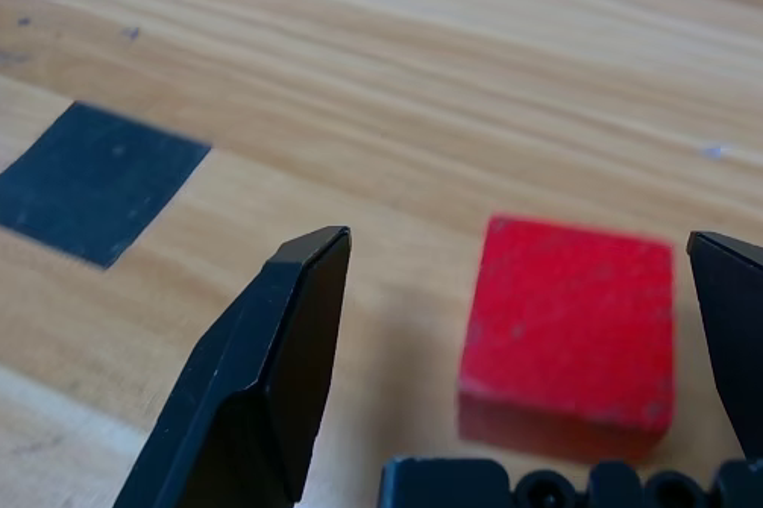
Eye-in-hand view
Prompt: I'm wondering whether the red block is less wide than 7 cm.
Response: yes

